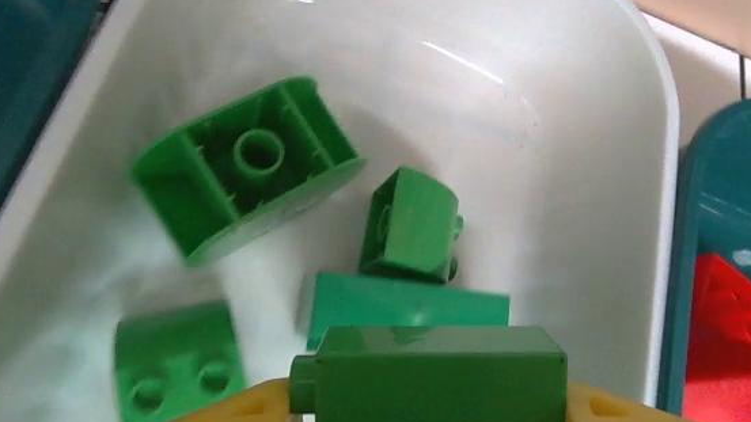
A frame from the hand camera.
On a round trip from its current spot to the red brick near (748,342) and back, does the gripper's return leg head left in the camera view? Yes
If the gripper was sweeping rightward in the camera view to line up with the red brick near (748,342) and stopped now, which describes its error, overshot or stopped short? Stopped short
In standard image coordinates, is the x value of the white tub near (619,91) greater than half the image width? Yes
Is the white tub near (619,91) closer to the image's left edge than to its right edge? No
